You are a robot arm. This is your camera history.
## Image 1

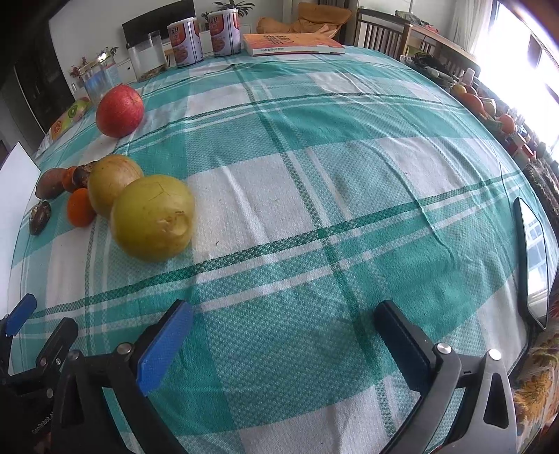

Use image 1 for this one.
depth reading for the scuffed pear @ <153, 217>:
0.091 meters.
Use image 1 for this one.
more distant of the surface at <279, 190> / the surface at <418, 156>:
The surface at <418, 156>.
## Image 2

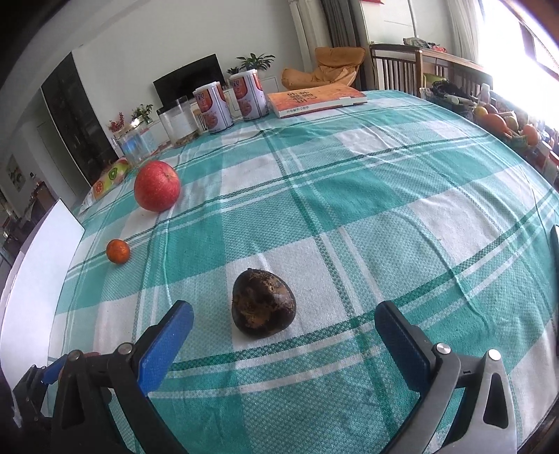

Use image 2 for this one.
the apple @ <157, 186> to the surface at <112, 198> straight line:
0.298 meters.
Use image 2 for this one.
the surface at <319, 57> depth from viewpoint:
1.632 meters.
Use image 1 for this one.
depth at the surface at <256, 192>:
0.145 meters.
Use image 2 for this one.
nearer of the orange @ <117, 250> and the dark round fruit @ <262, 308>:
The dark round fruit.
